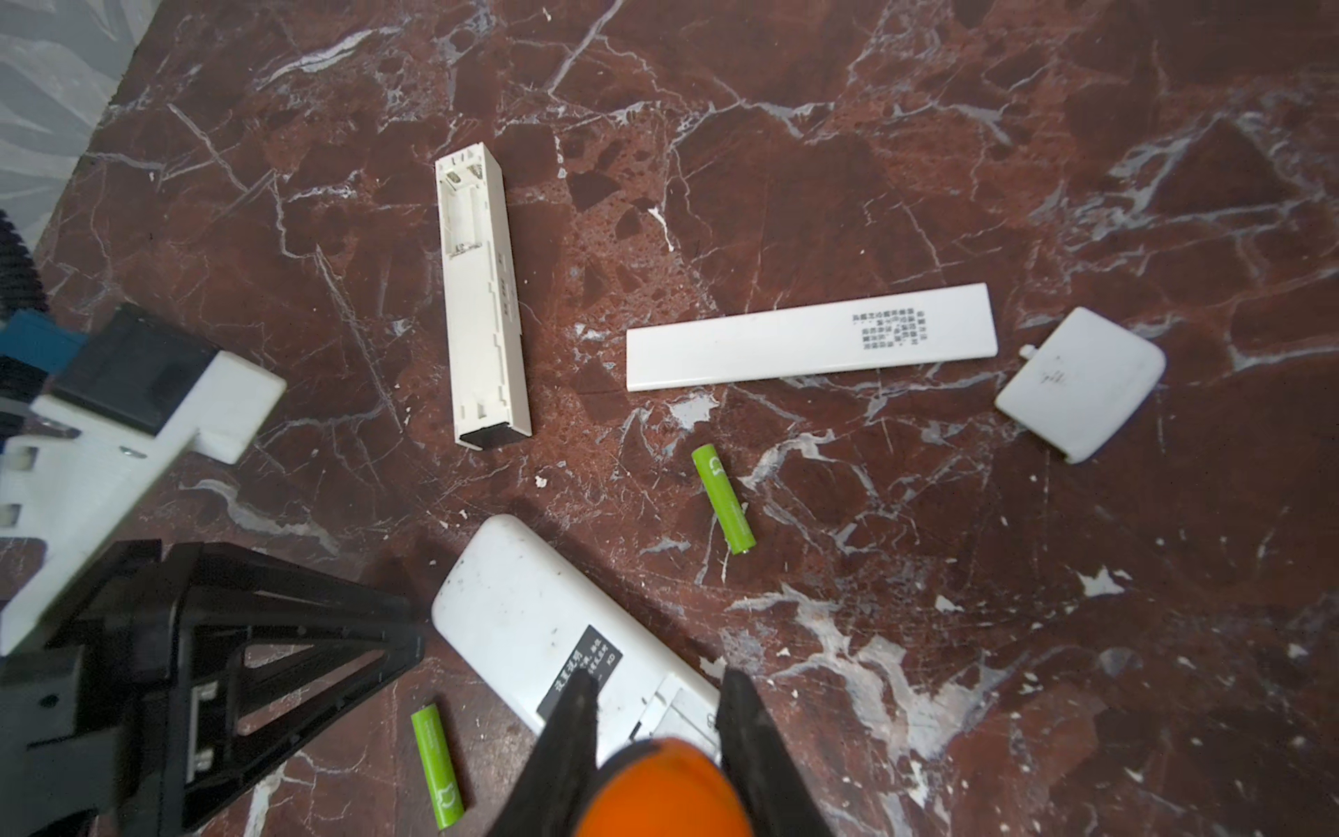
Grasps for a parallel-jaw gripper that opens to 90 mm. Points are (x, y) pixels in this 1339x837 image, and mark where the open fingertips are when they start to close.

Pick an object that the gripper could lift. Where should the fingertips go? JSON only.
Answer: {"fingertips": [[689, 515], [760, 481]]}

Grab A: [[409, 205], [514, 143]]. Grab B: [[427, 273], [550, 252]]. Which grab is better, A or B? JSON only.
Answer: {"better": "B", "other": "slips"}

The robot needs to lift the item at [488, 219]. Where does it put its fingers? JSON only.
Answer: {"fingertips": [[439, 323], [545, 274]]}

